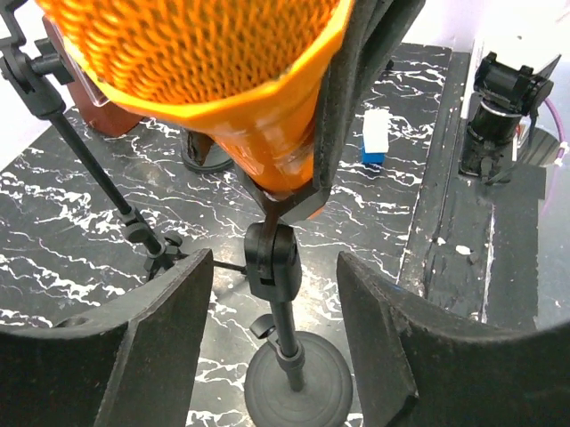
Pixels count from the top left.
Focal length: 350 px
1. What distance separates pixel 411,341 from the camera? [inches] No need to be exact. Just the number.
3
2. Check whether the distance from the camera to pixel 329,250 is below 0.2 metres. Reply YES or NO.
NO
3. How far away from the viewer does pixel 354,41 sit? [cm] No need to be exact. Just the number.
8
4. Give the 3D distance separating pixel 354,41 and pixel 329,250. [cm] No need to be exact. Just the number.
40
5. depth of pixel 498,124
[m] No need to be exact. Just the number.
0.51
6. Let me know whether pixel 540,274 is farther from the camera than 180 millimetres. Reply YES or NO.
YES
